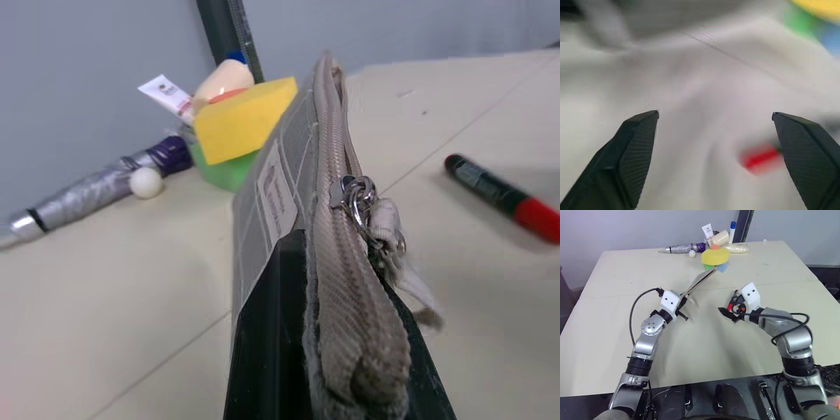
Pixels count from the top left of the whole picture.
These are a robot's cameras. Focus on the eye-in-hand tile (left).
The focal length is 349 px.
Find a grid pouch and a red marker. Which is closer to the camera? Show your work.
Grid pouch: pixel (289, 166), depth ≈ 13.1 cm
Red marker: pixel (501, 191), depth ≈ 24.5 cm
Compare the depths: 13.1 < 24.5
Closer to the camera: grid pouch
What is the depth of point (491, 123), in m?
0.38
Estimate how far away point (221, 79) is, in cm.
46.8
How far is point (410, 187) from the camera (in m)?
0.30
